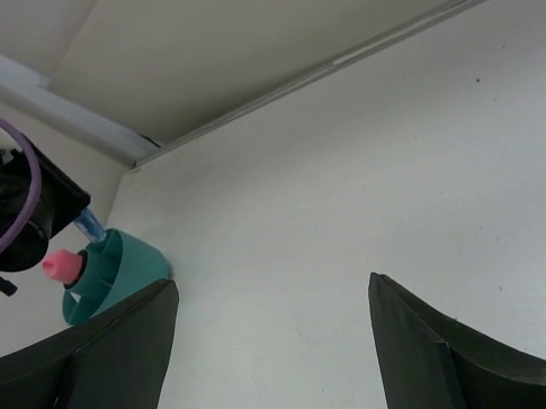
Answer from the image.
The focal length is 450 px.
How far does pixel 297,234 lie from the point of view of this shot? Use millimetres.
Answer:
535 millimetres.
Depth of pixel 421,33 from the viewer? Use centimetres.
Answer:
55.9 centimetres.
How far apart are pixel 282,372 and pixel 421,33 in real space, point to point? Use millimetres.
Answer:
440 millimetres.
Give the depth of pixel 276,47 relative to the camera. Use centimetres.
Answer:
67.7 centimetres.
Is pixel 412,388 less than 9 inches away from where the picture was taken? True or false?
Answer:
True.
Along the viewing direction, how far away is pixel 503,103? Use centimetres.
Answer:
43.2 centimetres.
